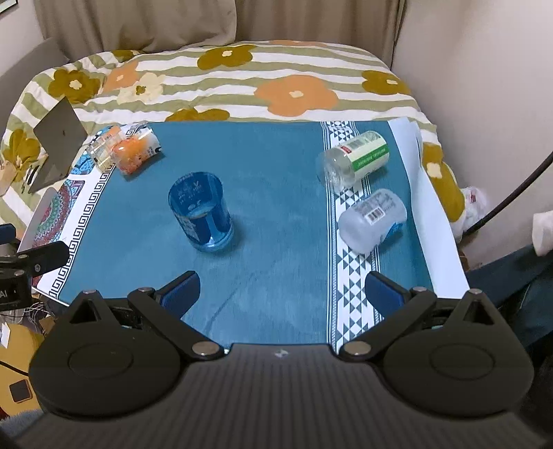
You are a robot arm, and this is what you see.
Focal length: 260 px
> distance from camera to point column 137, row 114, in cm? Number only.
82.0
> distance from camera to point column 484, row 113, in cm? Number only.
60.0
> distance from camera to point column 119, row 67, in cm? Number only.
106.5
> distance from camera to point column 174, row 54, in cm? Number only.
105.2
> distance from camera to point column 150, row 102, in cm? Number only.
87.5
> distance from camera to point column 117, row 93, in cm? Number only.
92.7
